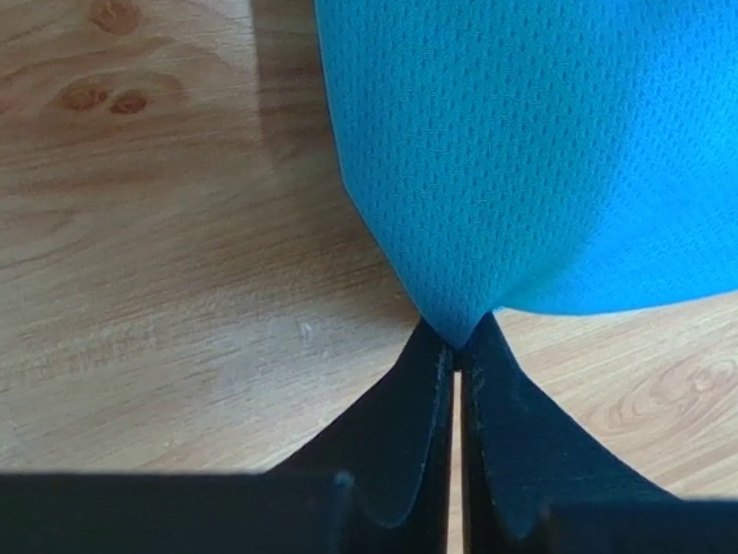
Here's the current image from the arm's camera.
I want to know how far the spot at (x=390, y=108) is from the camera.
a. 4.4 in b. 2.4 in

a

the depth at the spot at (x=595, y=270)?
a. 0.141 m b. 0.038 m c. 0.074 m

a

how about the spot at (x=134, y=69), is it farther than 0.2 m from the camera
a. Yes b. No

b

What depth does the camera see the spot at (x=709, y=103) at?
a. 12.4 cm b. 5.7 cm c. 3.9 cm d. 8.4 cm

a

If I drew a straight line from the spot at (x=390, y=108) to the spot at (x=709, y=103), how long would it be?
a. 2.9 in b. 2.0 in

b

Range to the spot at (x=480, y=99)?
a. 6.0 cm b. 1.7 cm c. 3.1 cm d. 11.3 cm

d

